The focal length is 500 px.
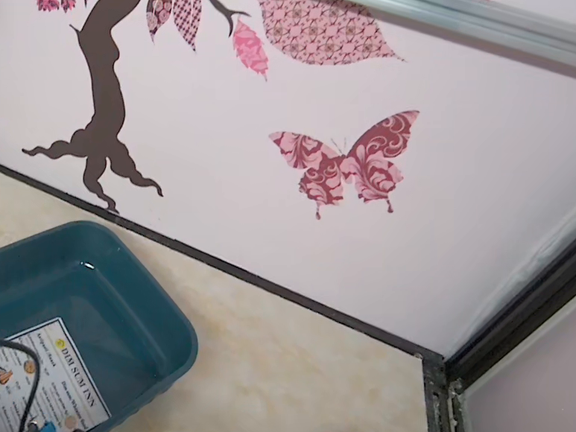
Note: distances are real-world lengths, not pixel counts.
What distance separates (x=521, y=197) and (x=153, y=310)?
1.543ft

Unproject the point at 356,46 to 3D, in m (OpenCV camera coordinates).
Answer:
(0.071, -0.189, 0.658)

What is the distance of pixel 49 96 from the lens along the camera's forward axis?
71.3 cm

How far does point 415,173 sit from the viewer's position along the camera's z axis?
74.9 centimetres

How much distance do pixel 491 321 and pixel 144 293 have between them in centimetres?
47.6

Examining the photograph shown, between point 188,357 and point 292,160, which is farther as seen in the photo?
point 292,160

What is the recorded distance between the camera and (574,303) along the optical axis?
763 mm

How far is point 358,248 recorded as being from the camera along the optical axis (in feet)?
2.698

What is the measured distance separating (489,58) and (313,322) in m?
0.387

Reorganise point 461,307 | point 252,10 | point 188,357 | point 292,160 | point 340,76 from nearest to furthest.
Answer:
point 188,357 < point 252,10 < point 340,76 < point 292,160 < point 461,307

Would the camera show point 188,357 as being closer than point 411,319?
Yes

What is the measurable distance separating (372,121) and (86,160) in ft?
1.387

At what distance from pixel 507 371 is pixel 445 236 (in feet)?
0.614

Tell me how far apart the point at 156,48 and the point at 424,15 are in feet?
1.022

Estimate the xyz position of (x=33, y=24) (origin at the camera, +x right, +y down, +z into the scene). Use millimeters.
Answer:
(-359, -263, 650)

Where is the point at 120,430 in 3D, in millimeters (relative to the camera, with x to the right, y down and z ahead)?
(-189, 233, 558)

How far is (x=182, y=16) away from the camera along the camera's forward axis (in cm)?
64.3

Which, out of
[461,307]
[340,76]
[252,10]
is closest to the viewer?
[252,10]

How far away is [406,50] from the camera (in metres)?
0.657

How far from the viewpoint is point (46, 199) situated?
0.746 metres

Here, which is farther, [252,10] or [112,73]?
[112,73]

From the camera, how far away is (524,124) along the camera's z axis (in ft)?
2.308

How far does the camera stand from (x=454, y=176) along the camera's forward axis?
2.456 feet
